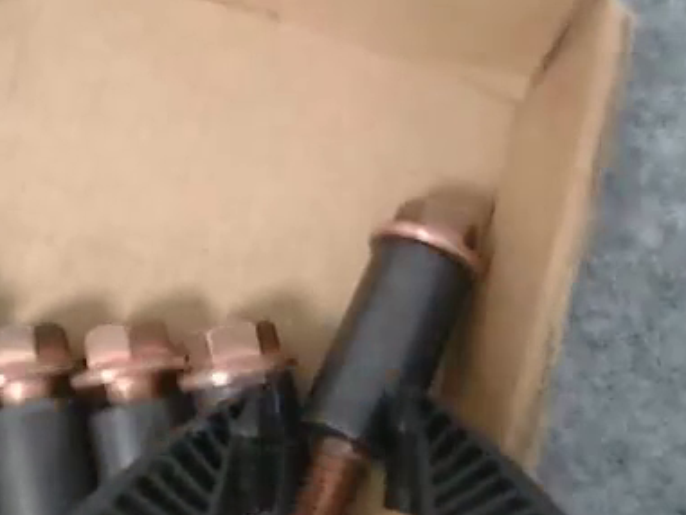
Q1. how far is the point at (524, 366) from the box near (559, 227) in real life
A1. Estimated: 2.3cm.

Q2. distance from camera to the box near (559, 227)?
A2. I'd say 12.9cm.

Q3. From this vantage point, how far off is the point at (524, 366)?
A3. Around 12.6cm.

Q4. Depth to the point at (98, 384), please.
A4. About 15.1cm from the camera.

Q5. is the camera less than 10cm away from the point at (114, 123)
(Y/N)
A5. N

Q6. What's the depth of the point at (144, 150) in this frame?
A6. I'd say 17.5cm.

